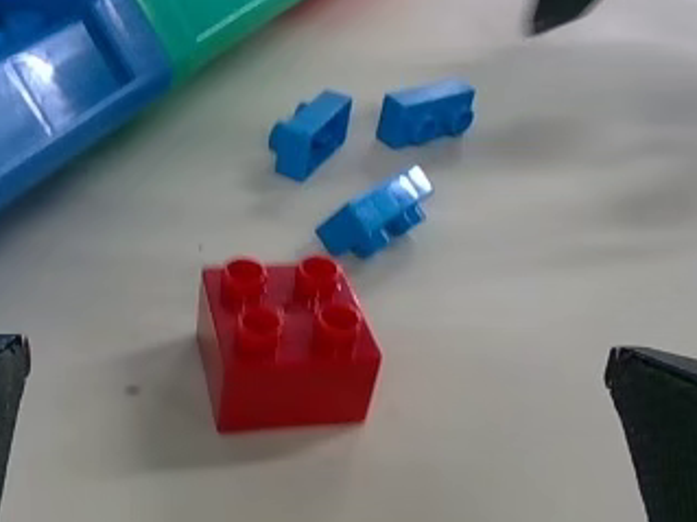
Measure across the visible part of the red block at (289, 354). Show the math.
Real span ~ 3.5 cm
Endpoints: (283, 264), (295, 425)
Apparent span = sqrt((295 - 283)**2 + (425 - 264)**2) = 161 px
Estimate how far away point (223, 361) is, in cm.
16.6
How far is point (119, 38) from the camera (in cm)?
21.6
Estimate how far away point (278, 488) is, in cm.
16.5
